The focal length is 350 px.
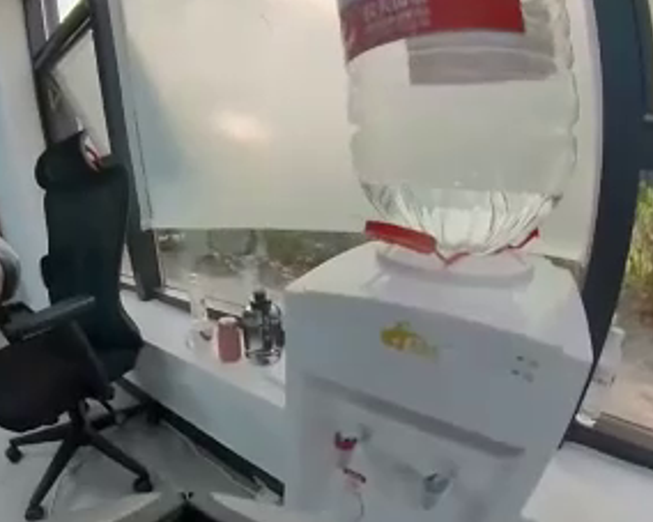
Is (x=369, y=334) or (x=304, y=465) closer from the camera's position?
(x=369, y=334)

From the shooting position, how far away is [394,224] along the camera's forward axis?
40.2 cm

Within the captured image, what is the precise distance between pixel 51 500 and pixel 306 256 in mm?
1256

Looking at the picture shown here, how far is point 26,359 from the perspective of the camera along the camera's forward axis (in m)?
0.784

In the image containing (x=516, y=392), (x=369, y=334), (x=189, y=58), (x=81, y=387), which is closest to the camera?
(x=516, y=392)

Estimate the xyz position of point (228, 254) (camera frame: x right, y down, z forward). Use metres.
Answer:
(-0.388, -0.034, 1.381)

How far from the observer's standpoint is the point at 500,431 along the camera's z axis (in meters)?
0.309

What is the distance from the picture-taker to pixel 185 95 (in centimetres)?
124.9

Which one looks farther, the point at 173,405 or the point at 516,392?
the point at 173,405

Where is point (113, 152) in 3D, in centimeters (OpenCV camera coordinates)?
(-95.1, -55.2, 141.1)

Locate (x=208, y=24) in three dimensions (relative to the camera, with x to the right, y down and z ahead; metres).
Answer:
(-0.357, -0.870, 1.113)

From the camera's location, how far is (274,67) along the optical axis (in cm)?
106.1

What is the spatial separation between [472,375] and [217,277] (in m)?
1.279

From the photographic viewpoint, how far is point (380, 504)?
431 millimetres

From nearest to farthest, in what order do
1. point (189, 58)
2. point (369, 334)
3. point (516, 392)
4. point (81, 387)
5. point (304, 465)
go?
point (516, 392), point (369, 334), point (304, 465), point (81, 387), point (189, 58)

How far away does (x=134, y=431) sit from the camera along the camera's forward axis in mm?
1151

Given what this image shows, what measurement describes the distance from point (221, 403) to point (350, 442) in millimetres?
763

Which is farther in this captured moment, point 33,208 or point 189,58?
point 33,208

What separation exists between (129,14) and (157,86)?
0.401 meters

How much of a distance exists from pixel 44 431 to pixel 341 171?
144.0cm

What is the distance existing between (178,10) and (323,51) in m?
0.664

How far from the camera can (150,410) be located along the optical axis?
124.2 cm

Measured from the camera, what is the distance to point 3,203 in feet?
6.358
